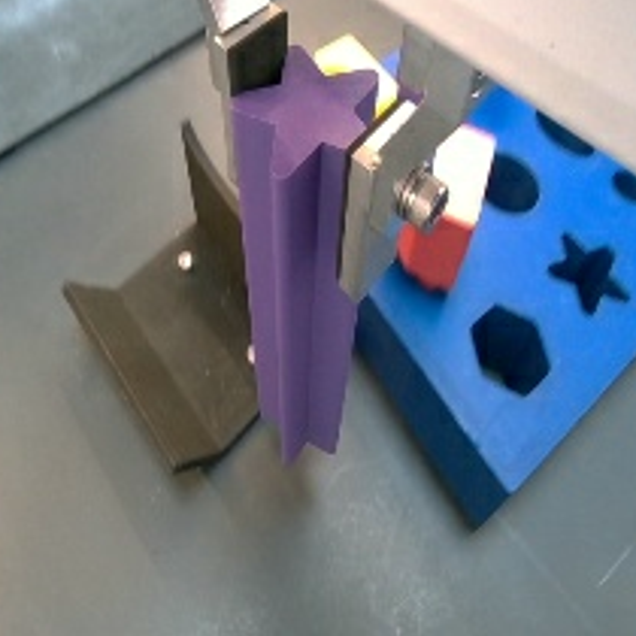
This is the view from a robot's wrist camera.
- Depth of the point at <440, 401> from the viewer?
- 254 mm
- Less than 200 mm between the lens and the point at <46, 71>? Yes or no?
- no
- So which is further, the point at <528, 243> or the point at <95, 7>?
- the point at <95, 7>
